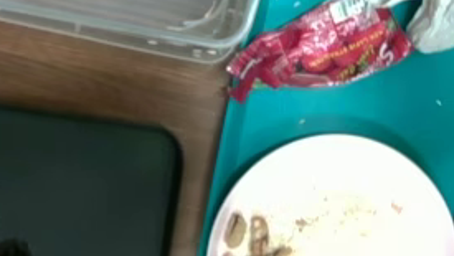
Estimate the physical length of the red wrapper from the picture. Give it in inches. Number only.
4.9

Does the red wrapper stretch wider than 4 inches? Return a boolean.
False

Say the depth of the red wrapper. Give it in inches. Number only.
15.6

